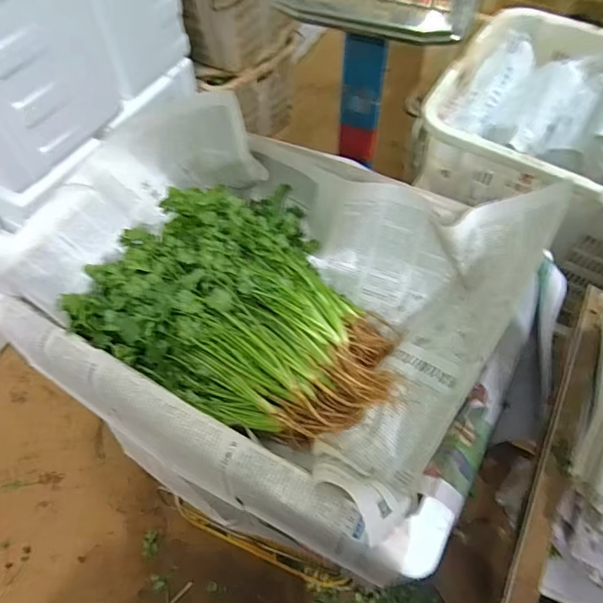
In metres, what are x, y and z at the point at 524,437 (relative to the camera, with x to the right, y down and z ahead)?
(0.316, 0.193, 0.646)

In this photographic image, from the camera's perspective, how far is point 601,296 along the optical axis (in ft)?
1.911

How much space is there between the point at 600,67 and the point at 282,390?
99.7 cm

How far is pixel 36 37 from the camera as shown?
3.706 feet

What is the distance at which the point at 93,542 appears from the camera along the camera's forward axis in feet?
3.797

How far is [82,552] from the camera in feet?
3.759

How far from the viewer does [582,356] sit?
54.3 centimetres

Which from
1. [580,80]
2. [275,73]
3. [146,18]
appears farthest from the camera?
[275,73]

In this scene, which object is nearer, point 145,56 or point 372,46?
point 372,46

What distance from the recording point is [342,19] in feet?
1.831

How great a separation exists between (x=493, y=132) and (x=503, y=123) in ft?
0.084

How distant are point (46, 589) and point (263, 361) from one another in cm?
102.1

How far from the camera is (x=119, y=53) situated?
4.454 feet

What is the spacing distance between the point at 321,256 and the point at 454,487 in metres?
0.385

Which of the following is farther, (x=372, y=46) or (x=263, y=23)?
(x=263, y=23)

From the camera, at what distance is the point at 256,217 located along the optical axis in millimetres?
688

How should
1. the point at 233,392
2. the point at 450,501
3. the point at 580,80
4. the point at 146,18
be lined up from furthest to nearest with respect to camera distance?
the point at 146,18
the point at 580,80
the point at 233,392
the point at 450,501

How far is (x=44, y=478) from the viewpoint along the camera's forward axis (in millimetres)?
1248

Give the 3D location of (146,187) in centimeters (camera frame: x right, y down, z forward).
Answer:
(-23.4, -17.1, 70.0)

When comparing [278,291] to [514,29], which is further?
[514,29]

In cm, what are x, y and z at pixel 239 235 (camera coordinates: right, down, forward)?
(-8.3, -8.8, 61.6)

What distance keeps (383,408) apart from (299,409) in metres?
0.103

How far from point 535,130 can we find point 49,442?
145.3 cm
